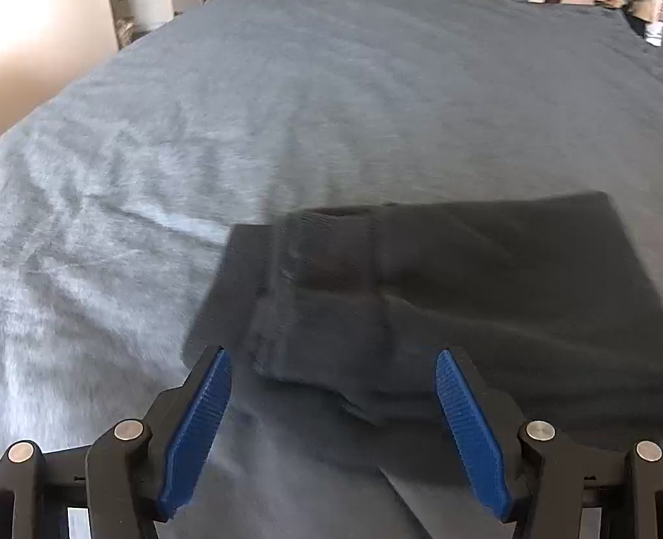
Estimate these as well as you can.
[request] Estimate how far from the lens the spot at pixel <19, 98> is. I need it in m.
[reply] Around 1.458 metres.
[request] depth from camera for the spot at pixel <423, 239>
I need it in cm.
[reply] Around 20.9 centimetres.
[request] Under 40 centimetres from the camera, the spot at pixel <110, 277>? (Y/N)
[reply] Y.
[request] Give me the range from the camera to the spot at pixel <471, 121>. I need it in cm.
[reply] It's 41.8 centimetres away.
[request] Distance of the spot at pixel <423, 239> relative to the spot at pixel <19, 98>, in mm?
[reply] 2268 millimetres or so.
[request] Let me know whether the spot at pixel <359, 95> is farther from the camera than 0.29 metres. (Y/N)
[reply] Y.
